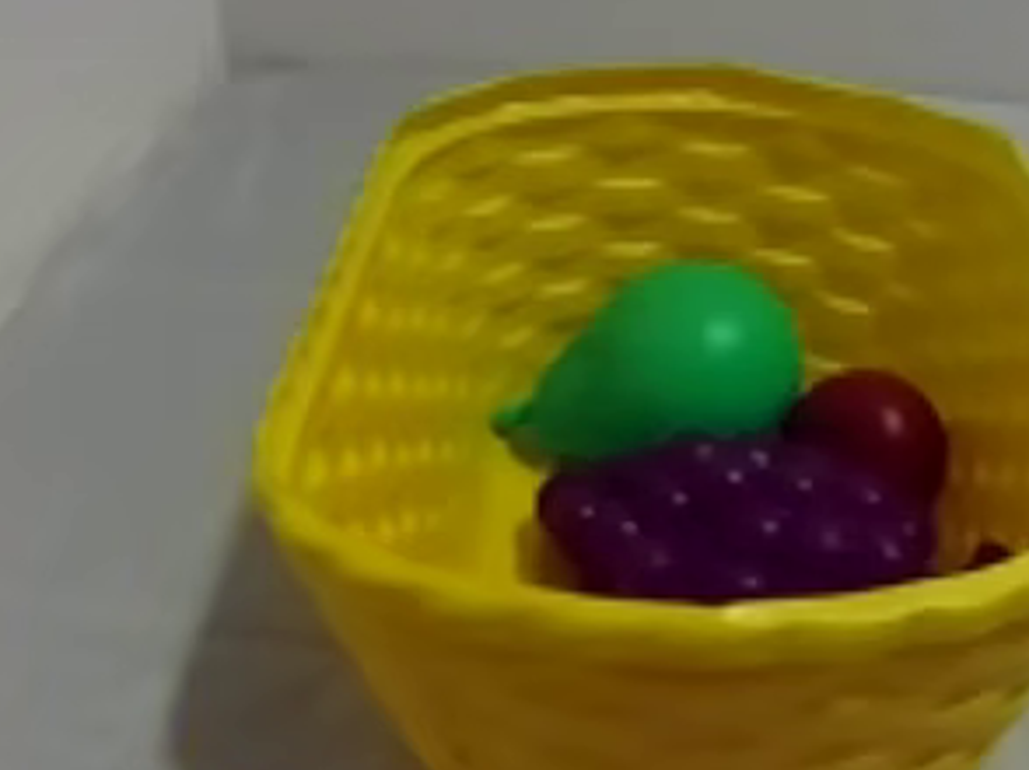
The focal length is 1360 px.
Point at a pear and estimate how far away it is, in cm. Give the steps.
Location: (663, 358)
Endpoints: (540, 376), (799, 336)
Span in pixels = √((799 - 540)² + (376 - 336)²) = 262 px
Real span ≈ 8.2 cm
Depth = focal length × real span / span in pixels = 1360 × 8.2 / 262 = 42.6 cm
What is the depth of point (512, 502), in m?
0.417
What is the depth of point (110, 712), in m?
0.363
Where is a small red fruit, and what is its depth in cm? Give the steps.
Location: (873, 421)
Endpoints: (810, 387), (946, 466)
Span in pixels = √((946 - 810)² + (466 - 387)²) = 157 px
Real span ≈ 4.6 cm
Depth = focal length × real span / span in pixels = 1360 × 4.6 / 157 = 39.8 cm
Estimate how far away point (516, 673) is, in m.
0.247
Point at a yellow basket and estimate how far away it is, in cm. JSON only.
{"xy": [575, 736], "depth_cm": 26.0}
